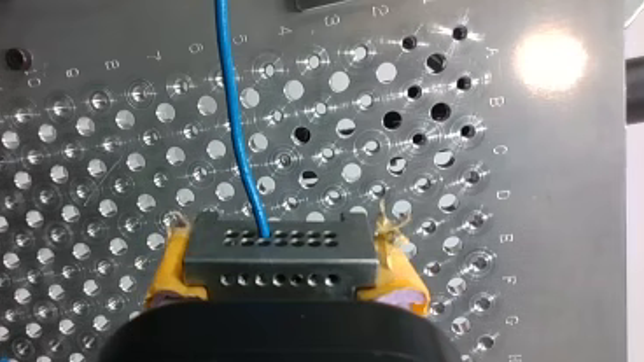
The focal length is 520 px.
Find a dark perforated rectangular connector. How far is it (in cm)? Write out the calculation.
Pixel: (312, 263)
Opposite edges: (186, 257), (375, 257)
Apparent size = 375 - 186 = 189 px
Real size ~ 4.1 cm
Distance from the camera = focal length * real size / apparent size = 520 * 4.1 / 189 = 11.3 cm
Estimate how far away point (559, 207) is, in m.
0.230
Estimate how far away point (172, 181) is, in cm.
25.2
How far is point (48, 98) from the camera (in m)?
0.249
